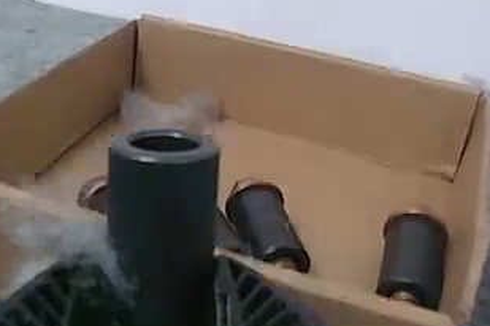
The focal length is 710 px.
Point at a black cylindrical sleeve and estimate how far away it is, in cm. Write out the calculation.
Position in the image: (164, 235)
Edges: (109, 240), (215, 245)
Apparent size = sqrt((215 - 109)^2 + (245 - 240)^2) = 106 px
Physical size ≈ 1.7 cm
Depth = focal length * physical size / apparent size = 710 * 1.7 / 106 = 11.4 cm
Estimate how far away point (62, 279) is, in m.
0.112
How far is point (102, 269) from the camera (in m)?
0.116
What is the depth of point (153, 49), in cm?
32.5
